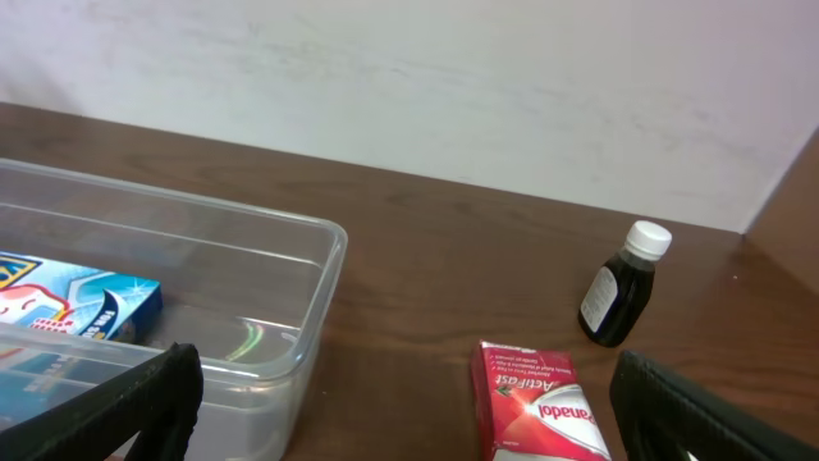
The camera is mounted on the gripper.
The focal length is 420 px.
Query: To centre the white cap at (649,237) in a zoomed-in view, which direction should the view window pan, right or left?
Result: right
Query: A gripper heading camera-left to come level with the white cap at (649,237) halts here. Which error is this, stopped short or overshot?
Result: overshot
